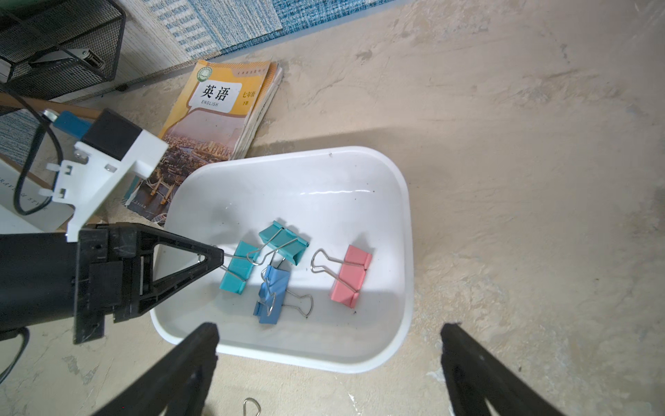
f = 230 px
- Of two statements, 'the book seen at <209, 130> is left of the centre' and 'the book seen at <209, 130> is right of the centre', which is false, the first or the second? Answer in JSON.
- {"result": "the second"}
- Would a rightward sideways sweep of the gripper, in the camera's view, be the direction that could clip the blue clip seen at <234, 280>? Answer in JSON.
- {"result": "no"}
